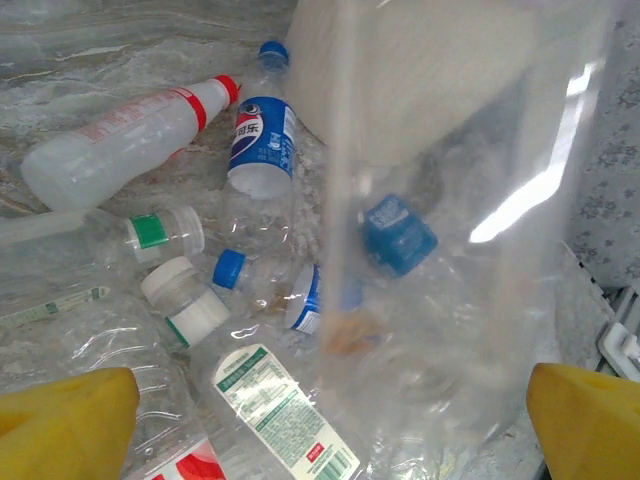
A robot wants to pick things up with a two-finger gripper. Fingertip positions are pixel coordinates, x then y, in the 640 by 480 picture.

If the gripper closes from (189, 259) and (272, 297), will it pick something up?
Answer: No

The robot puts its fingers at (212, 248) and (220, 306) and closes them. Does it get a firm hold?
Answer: No

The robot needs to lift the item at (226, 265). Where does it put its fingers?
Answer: [[225, 243], [241, 307]]

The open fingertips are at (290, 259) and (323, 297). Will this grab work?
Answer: Yes

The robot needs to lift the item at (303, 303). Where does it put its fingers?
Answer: [[293, 263], [308, 351]]

